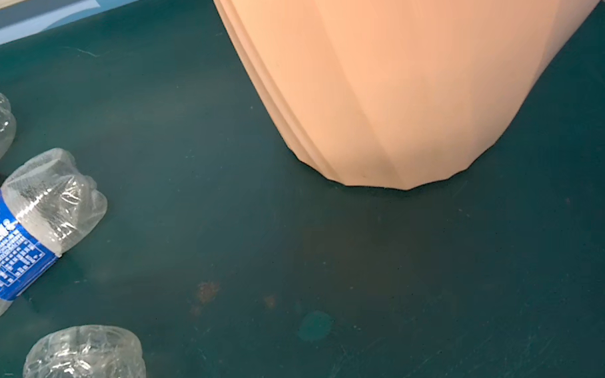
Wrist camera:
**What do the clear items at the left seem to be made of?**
Plastic

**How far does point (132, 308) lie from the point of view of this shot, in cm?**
27.2 centimetres

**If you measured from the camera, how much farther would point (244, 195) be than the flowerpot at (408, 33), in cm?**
14.1 centimetres

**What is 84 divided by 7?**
84 divided by 7 is 12.

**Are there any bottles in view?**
Yes, on the left.

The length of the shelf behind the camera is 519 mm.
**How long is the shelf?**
The shelf is 519 mm long.

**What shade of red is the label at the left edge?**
Blue

